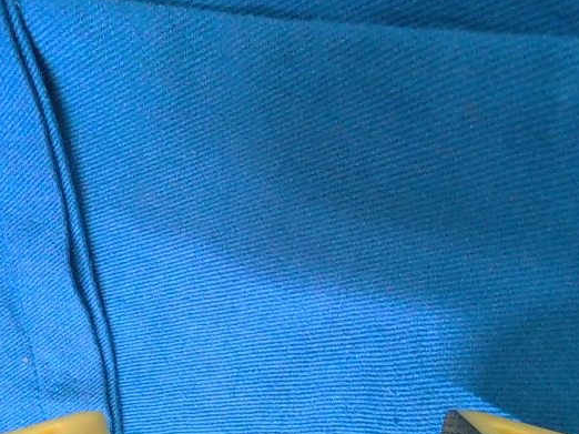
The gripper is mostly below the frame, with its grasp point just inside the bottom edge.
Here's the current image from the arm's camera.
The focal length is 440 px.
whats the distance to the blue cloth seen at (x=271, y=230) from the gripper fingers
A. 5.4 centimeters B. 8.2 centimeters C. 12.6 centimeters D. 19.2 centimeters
A. 5.4 centimeters
